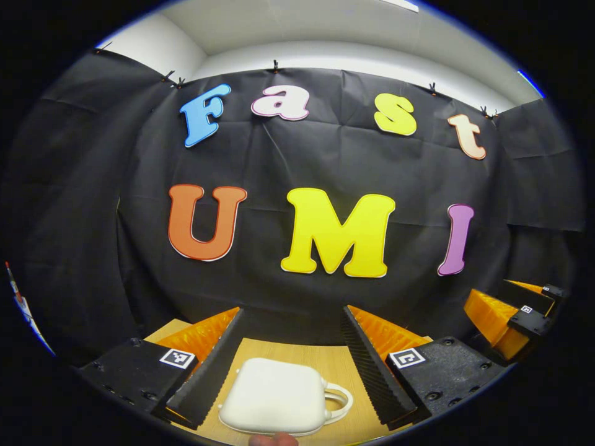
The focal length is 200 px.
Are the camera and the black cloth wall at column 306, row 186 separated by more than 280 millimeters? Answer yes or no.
Yes
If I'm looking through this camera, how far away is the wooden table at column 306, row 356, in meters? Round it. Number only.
0.52
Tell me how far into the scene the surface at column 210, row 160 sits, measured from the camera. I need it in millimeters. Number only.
623
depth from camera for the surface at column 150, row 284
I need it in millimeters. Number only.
605
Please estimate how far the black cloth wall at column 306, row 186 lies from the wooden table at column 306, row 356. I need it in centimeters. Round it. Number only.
63
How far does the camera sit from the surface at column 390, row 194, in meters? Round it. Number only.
0.57
